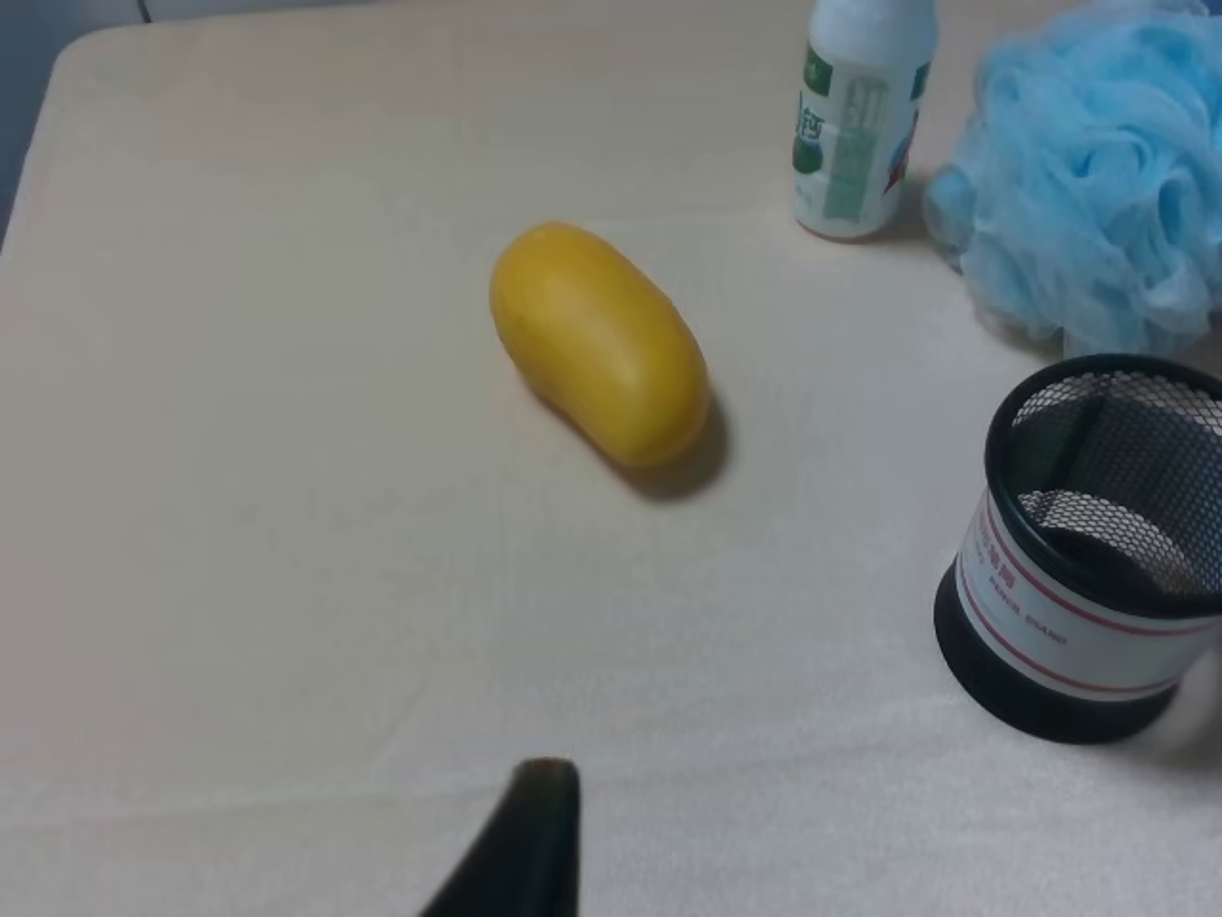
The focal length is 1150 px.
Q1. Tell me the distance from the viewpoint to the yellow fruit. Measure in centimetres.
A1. Measured from the camera, the yellow fruit is 41.4 cm away.

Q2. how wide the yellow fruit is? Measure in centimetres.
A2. Measured across, the yellow fruit comes to 5.9 cm.

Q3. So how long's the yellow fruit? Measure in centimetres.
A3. Physically, the yellow fruit is about 10.5 cm in length.

